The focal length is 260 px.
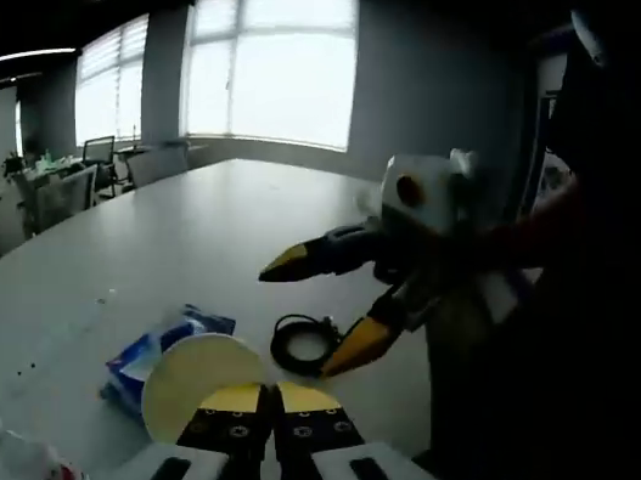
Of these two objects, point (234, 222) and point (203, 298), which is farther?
point (234, 222)

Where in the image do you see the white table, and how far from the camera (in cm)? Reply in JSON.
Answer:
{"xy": [148, 246], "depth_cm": 54.9}

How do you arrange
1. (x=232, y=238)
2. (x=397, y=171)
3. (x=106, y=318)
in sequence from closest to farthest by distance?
(x=397, y=171) < (x=106, y=318) < (x=232, y=238)

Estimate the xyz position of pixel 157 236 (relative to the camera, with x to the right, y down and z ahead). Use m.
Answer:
(-0.439, -0.017, 0.600)

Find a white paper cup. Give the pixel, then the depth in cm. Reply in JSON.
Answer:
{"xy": [192, 374], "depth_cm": 10.2}

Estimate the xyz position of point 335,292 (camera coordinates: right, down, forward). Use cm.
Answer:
(3.0, 10.4, 50.9)

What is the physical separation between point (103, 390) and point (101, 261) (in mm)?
374

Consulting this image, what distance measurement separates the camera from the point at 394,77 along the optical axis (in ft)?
5.970

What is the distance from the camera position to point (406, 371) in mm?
359

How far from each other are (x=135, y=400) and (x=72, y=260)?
0.507 metres

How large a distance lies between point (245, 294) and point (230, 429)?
1.339 feet

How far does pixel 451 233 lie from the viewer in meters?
0.163

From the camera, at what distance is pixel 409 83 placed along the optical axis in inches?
71.22

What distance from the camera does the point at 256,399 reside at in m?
0.090

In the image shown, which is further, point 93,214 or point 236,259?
point 93,214

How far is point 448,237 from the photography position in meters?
0.165

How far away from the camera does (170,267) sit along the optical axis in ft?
1.602

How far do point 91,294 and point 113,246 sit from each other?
0.211 metres

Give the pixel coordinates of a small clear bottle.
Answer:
(26,458)

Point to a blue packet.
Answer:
(161,345)

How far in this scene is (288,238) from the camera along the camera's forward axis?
67.8cm
